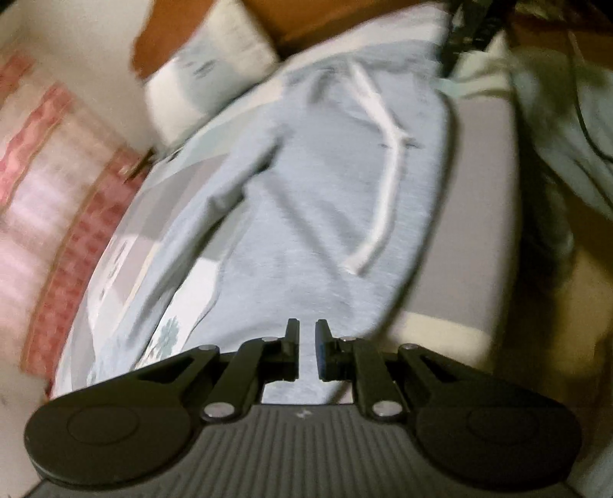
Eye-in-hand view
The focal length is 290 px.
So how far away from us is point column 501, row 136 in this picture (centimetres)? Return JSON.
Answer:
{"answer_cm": 20.2}
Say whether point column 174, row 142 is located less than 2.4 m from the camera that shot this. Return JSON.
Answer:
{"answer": true}
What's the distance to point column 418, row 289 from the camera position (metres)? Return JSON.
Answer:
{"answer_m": 0.194}
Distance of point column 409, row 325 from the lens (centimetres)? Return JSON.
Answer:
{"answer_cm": 18.6}
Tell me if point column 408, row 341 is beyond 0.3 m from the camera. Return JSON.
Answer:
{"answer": false}
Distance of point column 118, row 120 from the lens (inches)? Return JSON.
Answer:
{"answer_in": 77.4}
